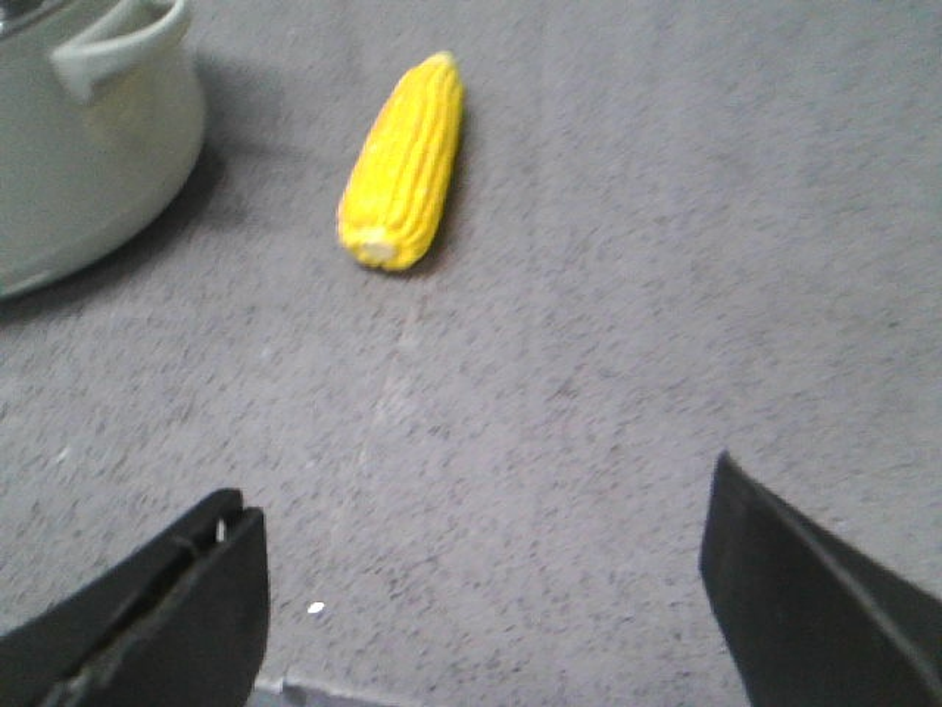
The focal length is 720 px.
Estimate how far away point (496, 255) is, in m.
0.395
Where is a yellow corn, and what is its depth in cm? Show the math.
Position in the image: (398, 187)
Edge pixels: (365, 142), (450, 175)
Span in pixels = √((450 - 365)² + (175 - 142)²) = 91 px
True span ≈ 4.9 cm
Depth = focal length · true span / span in pixels = 720 · 4.9 / 91 = 38.8 cm
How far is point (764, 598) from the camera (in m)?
0.095
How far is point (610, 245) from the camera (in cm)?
39.8
